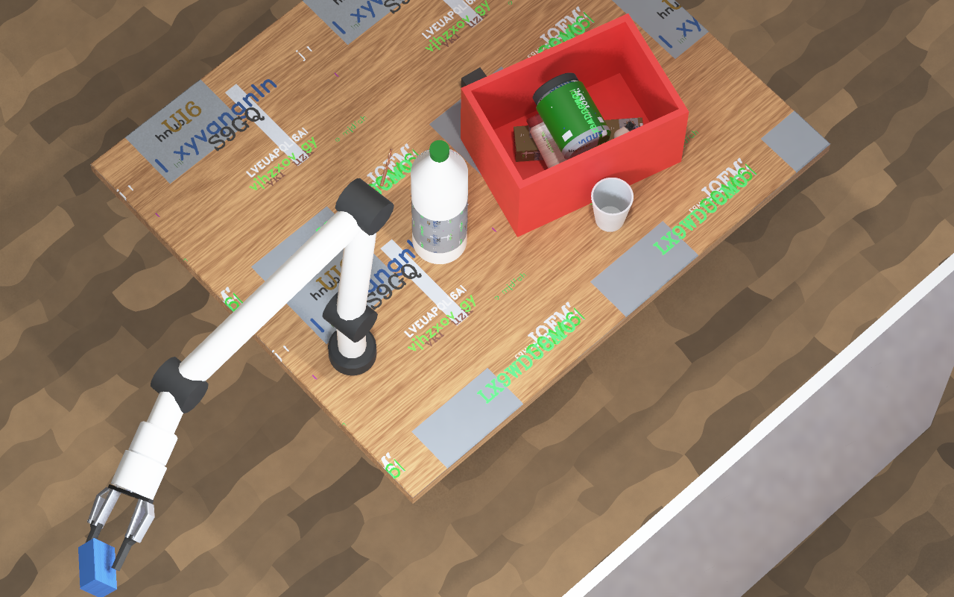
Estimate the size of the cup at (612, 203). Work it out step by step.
Real size ≈ 8.6 cm
Opposite edges: (612, 177), (612, 231)
Apparent size = 231 - 177 = 54 px
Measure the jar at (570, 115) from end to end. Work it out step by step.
Real size ≈ 12.6 cm
Opposite edges: (550, 80), (590, 148)
Apparent size = √((590 - 550)² + (148 - 80)²) = 79 px
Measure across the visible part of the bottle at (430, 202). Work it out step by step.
Real size ≈ 8.6 cm
Opposite edges: (411, 202), (467, 202)
Apparent size = 467 - 411 = 56 px
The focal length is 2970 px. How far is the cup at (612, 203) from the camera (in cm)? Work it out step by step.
Distance = focal length × real size / apparent size = 2970 × 8.6 / 54 = 473.0 cm
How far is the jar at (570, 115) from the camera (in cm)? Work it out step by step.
Distance = focal length × real size / apparent size = 2970 × 12.6 / 79 = 473.7 cm
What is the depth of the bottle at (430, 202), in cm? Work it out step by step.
Distance = focal length × real size / apparent size = 2970 × 8.6 / 56 = 456.1 cm
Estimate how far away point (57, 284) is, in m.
5.395
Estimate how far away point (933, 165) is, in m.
5.515
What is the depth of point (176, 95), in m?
5.561
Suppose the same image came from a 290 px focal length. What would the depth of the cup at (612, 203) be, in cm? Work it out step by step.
Distance = focal length × real size / apparent size = 290 × 8.6 / 54 = 46.2 cm
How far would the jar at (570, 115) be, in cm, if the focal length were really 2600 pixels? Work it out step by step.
Distance = focal length × real size / apparent size = 2600 × 12.6 / 79 = 414.7 cm
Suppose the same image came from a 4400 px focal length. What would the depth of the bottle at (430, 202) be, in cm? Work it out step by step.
Distance = focal length × real size / apparent size = 4400 × 8.6 / 56 = 675.7 cm
